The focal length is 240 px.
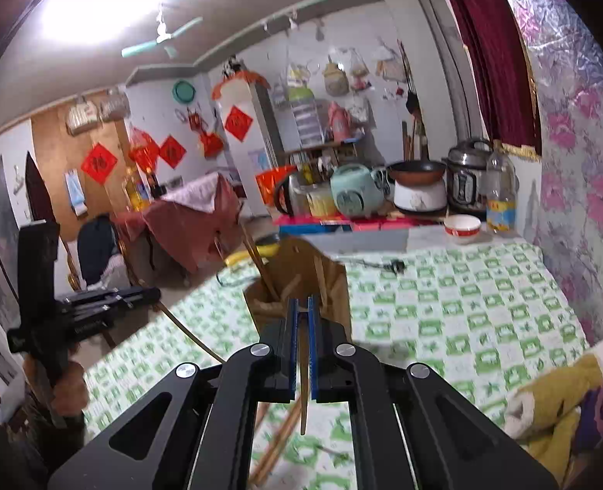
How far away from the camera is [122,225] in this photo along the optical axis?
1519 millimetres

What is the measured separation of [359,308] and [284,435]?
0.289 metres

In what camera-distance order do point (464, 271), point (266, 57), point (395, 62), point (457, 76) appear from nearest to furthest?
point (464, 271), point (457, 76), point (395, 62), point (266, 57)

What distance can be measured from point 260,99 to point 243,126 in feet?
1.202

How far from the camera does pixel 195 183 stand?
1.805m

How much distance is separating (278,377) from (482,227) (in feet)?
2.629

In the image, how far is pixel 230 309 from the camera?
0.557 metres

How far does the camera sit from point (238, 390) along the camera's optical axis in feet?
0.183

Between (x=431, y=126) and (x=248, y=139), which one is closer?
(x=431, y=126)

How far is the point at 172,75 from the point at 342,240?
3.035 m

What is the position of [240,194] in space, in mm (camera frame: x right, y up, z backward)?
(-796, 661, -2984)

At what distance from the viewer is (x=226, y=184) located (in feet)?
6.746

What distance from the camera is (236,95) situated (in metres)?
2.194

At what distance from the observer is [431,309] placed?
1.280ft

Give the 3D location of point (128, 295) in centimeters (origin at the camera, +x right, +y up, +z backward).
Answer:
(-17.0, -5.0, -18.5)

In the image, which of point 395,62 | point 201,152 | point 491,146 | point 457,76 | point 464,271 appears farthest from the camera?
point 201,152

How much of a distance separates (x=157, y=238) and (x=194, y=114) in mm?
2096

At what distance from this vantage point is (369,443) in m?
0.039

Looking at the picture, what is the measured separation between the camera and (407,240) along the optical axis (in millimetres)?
711

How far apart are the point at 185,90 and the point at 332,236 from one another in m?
3.043

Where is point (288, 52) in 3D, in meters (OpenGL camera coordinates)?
(-0.149, 2.153, -2.015)

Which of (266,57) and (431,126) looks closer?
(431,126)

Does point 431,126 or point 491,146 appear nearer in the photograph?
point 491,146
